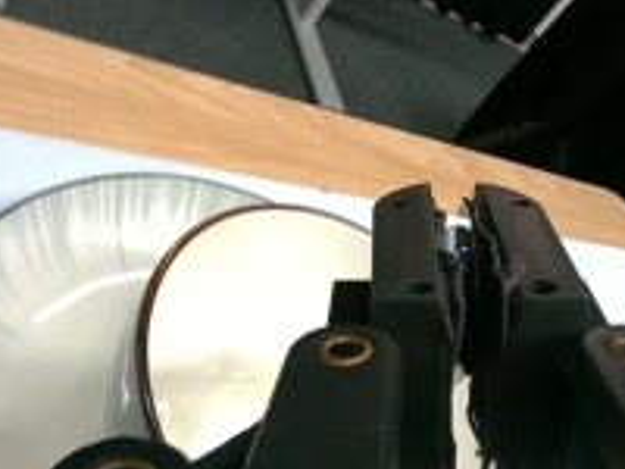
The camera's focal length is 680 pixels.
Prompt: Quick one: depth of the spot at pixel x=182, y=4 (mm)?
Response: I'd estimate 1614 mm.

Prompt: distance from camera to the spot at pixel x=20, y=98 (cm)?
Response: Approximately 31.5 cm.

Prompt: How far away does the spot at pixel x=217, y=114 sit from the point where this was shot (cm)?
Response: Around 38.2 cm.

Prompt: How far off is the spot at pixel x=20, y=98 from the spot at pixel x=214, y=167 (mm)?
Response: The distance is about 91 mm.

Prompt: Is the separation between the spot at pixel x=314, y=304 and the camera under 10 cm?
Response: No.

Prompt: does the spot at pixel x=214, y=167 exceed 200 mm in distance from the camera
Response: Yes.

